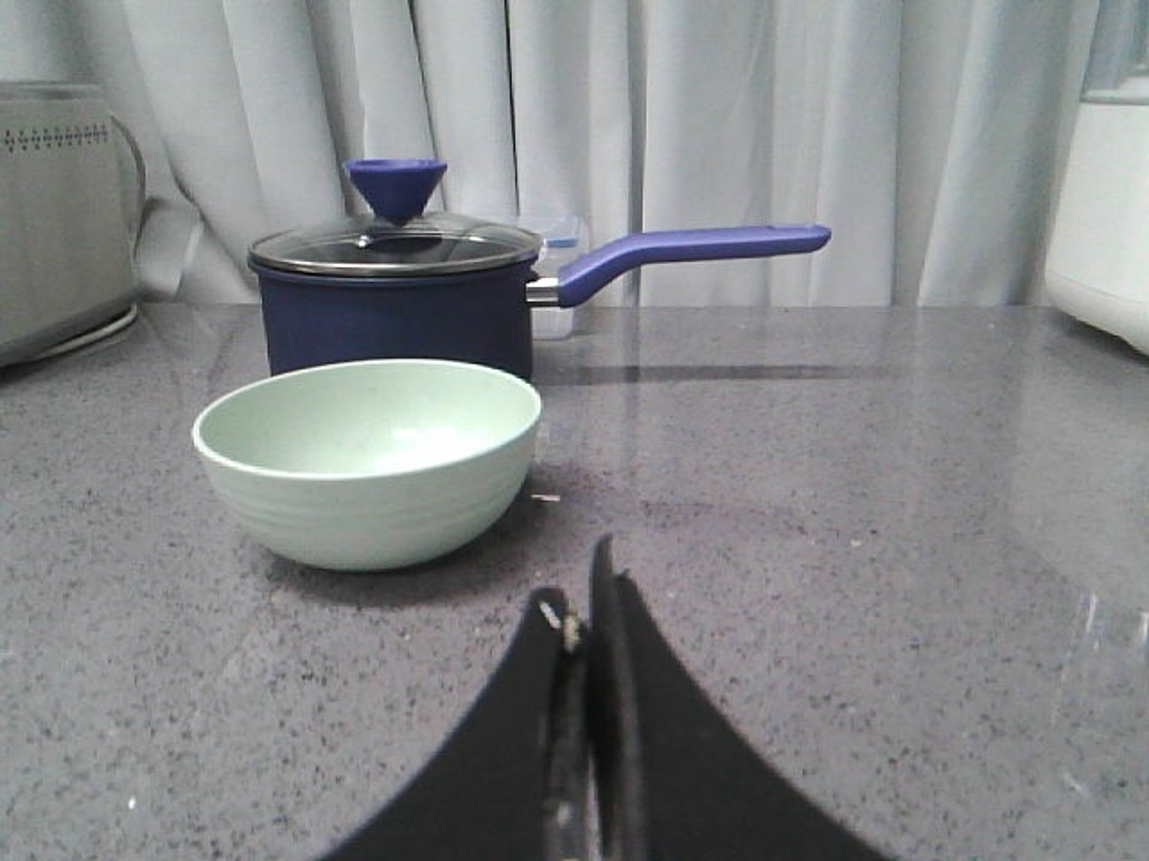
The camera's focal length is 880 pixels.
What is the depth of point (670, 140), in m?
0.738
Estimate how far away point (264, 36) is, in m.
0.710
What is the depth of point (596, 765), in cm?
9.7
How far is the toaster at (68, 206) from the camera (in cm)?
63.3
